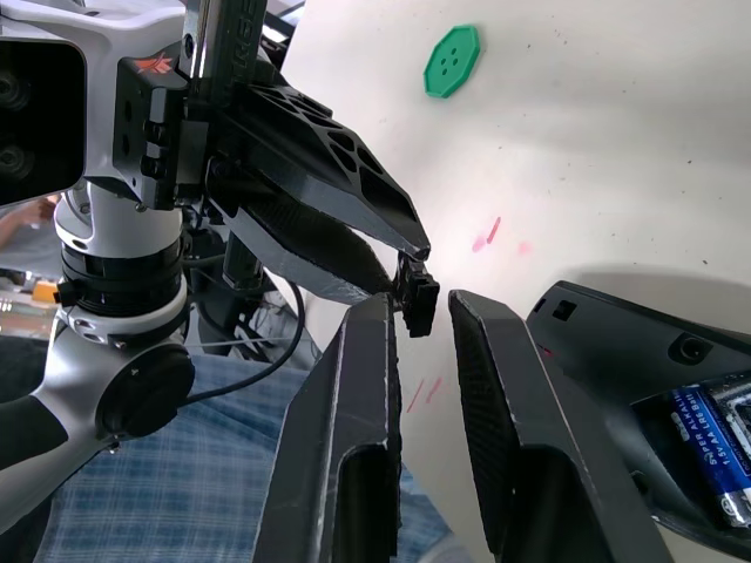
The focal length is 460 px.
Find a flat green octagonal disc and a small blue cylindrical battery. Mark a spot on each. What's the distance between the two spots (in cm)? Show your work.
Flat green octagonal disc: at (452, 59), depth ≈ 28.2 cm
Small blue cylindrical battery: at (708, 440), depth ≈ 12.2 cm
Gap in the image plane ≈ 18.3 cm
Depth gap = 28.2 - 12.2 = 16.0 cm
Total distance = sqrt(gap in the image plane^2 + depth gap^2) = sqrt(18.3^2 + 16.0^2) = 24.3 cm
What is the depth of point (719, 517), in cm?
11.9
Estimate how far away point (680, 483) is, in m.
0.125
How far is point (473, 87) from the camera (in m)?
0.269
